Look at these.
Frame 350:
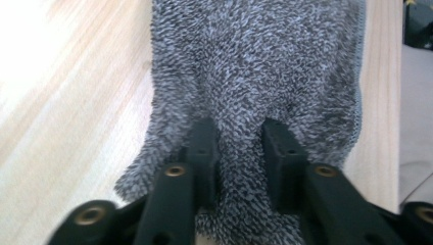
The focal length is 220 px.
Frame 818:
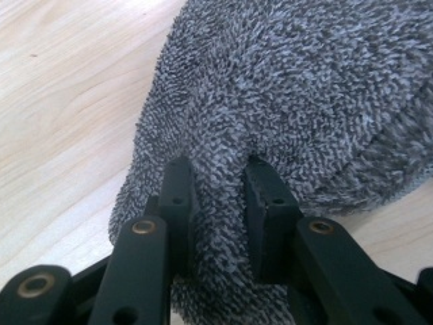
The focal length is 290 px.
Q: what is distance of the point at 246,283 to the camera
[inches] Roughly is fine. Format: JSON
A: {"estimate_in": 3}
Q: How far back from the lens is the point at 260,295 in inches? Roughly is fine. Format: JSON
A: {"estimate_in": 3}
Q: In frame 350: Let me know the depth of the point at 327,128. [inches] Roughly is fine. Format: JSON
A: {"estimate_in": 4}
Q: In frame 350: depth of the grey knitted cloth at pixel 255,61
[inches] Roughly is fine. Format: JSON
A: {"estimate_in": 4}
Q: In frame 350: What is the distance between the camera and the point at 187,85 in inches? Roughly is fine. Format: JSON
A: {"estimate_in": 4}
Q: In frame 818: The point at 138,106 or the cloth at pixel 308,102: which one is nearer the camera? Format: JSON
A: {"estimate": "cloth at pixel 308,102"}
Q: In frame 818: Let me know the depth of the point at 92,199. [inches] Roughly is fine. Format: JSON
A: {"estimate_in": 6}
